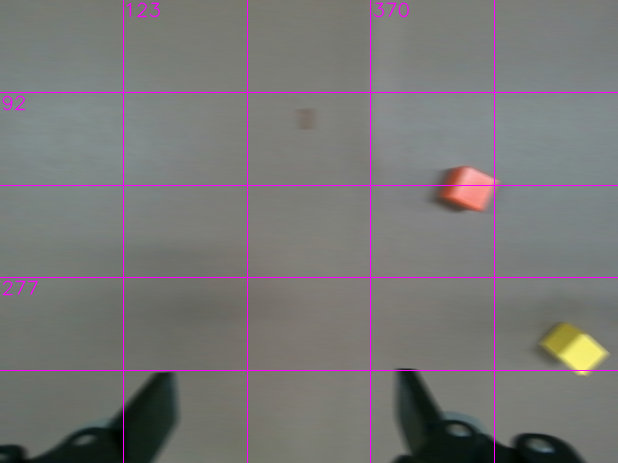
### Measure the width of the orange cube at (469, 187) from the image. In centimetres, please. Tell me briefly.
From the image, the width of the orange cube at (469, 187) is estimated at 6.5 cm.

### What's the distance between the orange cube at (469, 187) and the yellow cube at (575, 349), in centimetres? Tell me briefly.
distance from the orange cube at (469, 187) to the yellow cube at (575, 349) is roughly 29.2 cm

